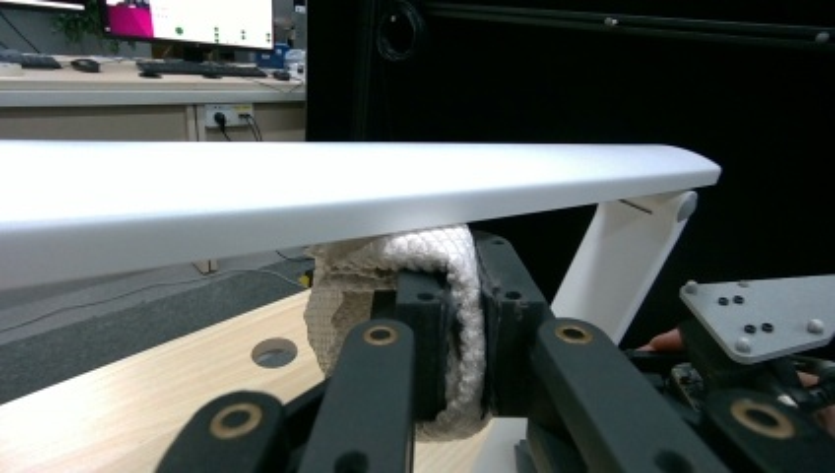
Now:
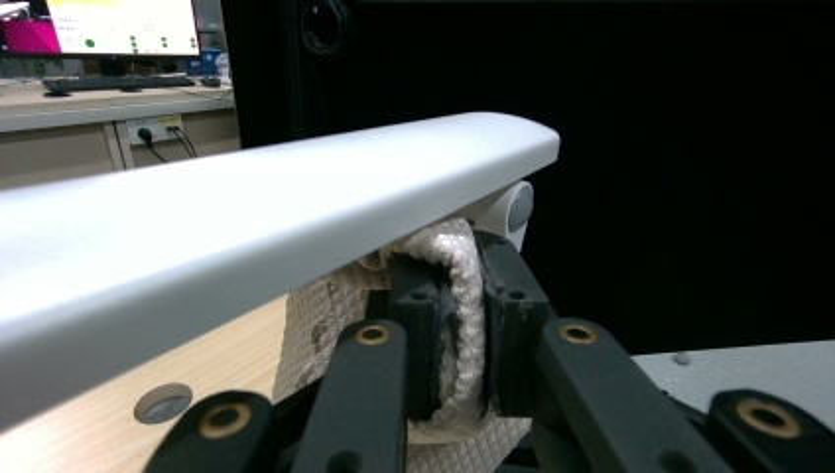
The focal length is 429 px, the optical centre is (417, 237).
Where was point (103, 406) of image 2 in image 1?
[225, 349]
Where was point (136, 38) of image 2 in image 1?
[219, 29]
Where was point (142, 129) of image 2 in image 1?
[218, 113]
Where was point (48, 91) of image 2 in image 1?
[141, 72]
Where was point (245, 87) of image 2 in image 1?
[317, 85]
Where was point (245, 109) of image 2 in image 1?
[314, 104]
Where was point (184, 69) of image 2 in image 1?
[255, 61]
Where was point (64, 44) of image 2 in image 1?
[157, 30]
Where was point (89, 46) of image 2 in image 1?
[178, 33]
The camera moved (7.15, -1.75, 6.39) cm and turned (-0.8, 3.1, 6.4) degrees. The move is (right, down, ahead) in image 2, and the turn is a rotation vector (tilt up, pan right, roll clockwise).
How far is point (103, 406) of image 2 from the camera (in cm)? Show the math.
Match in image 1: (225, 349)
Lens distortion: small
With the camera's turn undone = (225, 349) rotated by (0.8, -3.1, -6.4) degrees = (211, 368)
Disparity in x = 211 - 103 = 108 px
Pixels from centre = 211 - 417 = -206 px
Depth = (focal length * move right - pixels from centre * move ahead) / disparity = (429 * 7.15 - (-206) * 6.39) / 108 = (3067.35 - (-1316.34)) / 108 = 4383.69 / 108 = 40.6 cm
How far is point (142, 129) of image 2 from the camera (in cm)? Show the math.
Match in image 1: (218, 113)
Lens distortion: small
With the camera's turn undone = (218, 113) rotated by (0.8, -3.1, -6.4) degrees = (175, 128)
Disparity in x = 175 - 142 = 33 px
Pixels from centre = 175 - 417 = -242 px
Depth = (focal length * move right - pixels from centre * move ahead) / disparity = (429 * 7.15 - (-242) * 6.39) / 33 = (3067.35 - (-1546.38)) / 33 = 4613.73 / 33 = 139.8 cm
